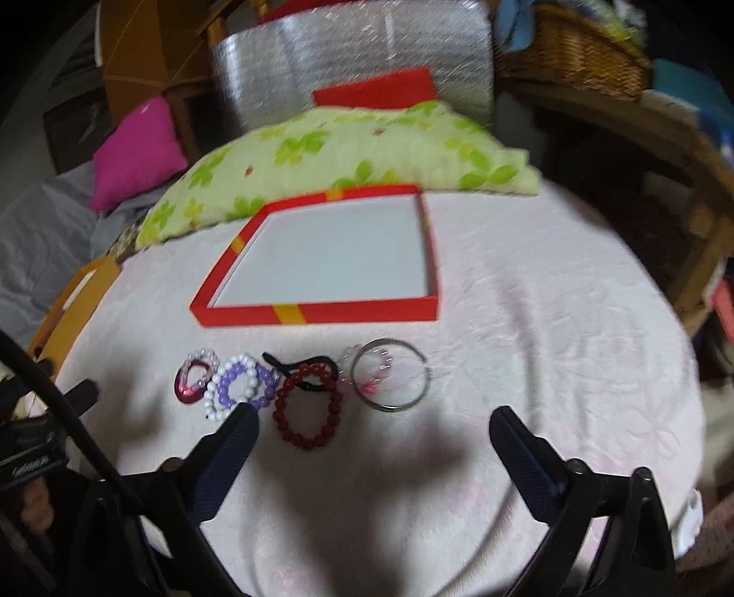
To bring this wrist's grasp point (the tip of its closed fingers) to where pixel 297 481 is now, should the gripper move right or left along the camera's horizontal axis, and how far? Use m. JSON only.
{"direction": "left", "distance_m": 0.054}

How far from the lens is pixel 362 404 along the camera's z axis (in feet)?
0.702

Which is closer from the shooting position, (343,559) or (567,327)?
(343,559)

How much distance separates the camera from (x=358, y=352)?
249 mm

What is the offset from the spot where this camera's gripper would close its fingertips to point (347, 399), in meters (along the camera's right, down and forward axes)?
(-0.020, 0.023, 0.089)

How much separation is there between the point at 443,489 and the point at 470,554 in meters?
0.052

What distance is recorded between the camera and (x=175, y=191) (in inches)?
21.59

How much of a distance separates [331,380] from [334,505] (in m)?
0.099

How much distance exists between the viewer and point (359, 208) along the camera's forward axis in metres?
0.455

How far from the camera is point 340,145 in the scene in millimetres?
461

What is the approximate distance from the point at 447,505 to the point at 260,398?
17.2cm

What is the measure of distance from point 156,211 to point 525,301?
0.836 meters

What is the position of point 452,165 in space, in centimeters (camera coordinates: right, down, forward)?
(13.7, -27.1, 41.4)

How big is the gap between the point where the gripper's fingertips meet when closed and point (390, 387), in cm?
9.3

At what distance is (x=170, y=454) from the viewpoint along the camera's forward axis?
0.637 feet

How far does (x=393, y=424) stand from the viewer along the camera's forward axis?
19.9 cm

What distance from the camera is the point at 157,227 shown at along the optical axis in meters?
0.517

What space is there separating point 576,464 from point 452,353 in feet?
0.580

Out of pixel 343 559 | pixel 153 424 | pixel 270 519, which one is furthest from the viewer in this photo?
pixel 153 424

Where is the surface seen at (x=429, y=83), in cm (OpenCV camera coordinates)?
(19.2, -79.8, 67.2)

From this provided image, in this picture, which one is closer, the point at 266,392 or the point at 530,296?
the point at 266,392

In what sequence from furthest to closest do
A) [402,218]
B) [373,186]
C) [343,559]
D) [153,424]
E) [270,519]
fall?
[373,186], [402,218], [153,424], [270,519], [343,559]

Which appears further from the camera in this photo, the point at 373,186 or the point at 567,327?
the point at 373,186

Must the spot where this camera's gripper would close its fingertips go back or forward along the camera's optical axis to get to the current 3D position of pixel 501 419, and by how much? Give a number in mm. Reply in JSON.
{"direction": "back", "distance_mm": 34}

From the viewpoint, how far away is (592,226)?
0.382 m

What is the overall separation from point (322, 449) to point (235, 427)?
121 mm

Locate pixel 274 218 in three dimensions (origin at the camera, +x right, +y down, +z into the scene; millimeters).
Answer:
(-187, -200, 490)
